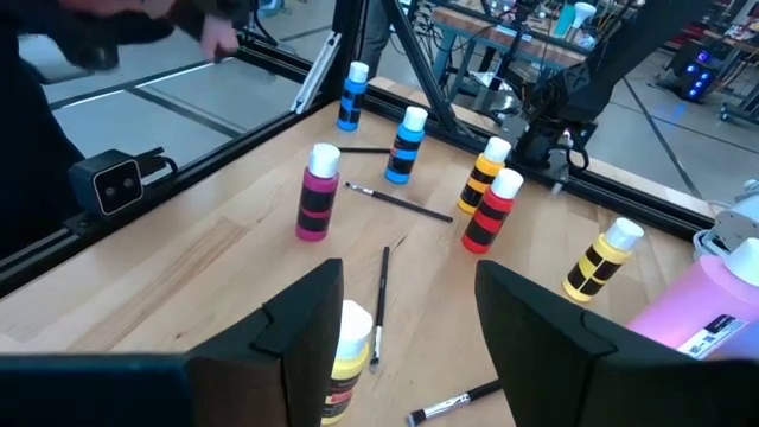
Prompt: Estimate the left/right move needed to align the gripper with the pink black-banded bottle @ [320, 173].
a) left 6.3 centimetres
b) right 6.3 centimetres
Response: a

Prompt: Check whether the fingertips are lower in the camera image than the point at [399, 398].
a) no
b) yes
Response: a

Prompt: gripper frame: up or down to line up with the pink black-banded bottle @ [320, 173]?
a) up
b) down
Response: b

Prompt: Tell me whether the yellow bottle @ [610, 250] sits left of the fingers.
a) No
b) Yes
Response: a

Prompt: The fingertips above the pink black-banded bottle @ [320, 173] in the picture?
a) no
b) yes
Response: a

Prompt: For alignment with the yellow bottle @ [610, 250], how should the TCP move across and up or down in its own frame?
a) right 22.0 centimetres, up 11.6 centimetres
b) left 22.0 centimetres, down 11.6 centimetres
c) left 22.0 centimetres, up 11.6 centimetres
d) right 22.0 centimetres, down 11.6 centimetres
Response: d

